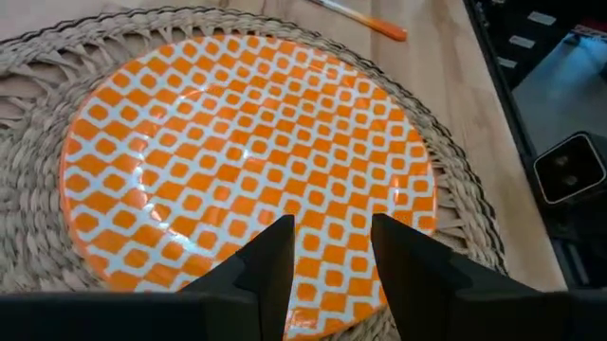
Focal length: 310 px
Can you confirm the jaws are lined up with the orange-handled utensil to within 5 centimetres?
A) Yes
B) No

B)

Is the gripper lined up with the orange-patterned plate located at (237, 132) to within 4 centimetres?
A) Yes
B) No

B)

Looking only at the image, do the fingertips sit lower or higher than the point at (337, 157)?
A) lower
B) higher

A)

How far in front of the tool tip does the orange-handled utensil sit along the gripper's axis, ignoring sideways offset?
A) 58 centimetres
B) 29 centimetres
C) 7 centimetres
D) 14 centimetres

B)

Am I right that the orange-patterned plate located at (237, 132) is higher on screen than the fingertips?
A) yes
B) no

A)

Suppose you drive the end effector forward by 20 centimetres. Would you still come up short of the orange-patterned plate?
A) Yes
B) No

B)

